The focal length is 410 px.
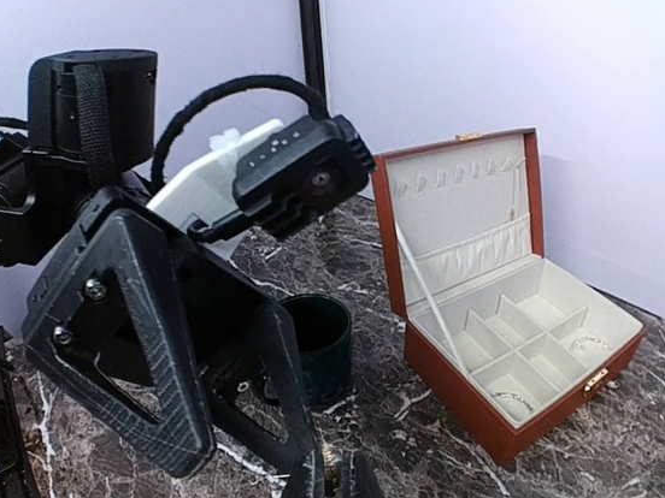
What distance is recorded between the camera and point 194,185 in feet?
0.536

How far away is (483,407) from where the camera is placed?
0.327 m

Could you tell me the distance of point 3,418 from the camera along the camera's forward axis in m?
0.358

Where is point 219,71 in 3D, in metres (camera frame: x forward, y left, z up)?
(0.677, 0.201, 0.320)

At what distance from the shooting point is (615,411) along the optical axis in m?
0.348

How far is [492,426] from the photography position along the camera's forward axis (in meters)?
0.321

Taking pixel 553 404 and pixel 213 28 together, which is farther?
pixel 213 28

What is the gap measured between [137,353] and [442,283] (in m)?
0.363

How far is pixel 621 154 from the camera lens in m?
0.457

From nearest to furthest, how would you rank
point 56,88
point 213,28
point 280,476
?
point 56,88
point 280,476
point 213,28

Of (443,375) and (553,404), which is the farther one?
(443,375)

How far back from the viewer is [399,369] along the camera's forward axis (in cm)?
43.9

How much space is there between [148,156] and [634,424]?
1.621 ft

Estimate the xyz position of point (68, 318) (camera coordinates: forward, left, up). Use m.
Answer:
(0.115, 0.087, -0.022)

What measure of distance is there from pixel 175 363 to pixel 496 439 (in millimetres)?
315

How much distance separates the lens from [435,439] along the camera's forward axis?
0.358 m

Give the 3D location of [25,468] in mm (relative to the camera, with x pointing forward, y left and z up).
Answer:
(315, 331, -235)

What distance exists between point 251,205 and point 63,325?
0.274 feet

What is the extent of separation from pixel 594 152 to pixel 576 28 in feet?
0.567

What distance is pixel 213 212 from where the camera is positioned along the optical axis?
17.2 cm

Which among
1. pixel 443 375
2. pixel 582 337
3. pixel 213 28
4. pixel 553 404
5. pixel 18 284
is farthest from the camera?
pixel 213 28

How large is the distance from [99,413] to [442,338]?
33.4 cm

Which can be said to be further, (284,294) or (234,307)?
(284,294)
